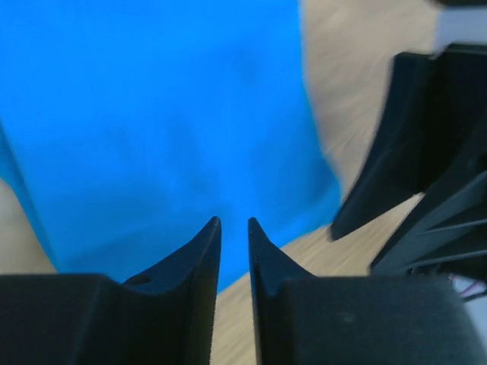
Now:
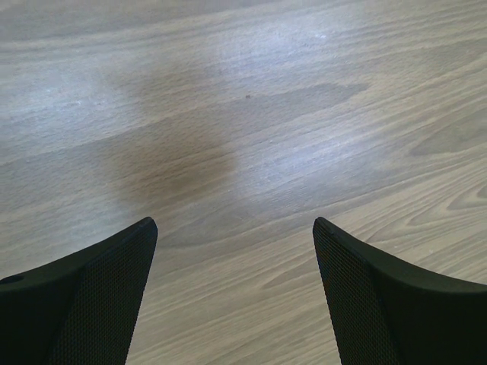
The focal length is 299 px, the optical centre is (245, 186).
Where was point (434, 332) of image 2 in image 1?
on the gripper
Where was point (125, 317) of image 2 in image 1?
on the gripper
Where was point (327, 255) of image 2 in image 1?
on the gripper
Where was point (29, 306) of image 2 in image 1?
on the gripper
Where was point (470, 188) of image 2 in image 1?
[343, 138]
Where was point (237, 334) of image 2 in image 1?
hidden
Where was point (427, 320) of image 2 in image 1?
on the gripper
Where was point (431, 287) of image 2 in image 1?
on the gripper
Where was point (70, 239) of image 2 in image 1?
out of view
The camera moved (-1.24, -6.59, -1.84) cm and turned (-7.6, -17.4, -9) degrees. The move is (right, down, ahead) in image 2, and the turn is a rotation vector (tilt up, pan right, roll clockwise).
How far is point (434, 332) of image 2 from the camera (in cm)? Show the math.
Match in image 1: it moves with the camera, so can't triangulate
Depth by eye ≈ 5.6 cm
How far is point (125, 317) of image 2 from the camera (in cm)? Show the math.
Match in image 1: it moves with the camera, so can't triangulate
Depth by eye ≈ 11.2 cm
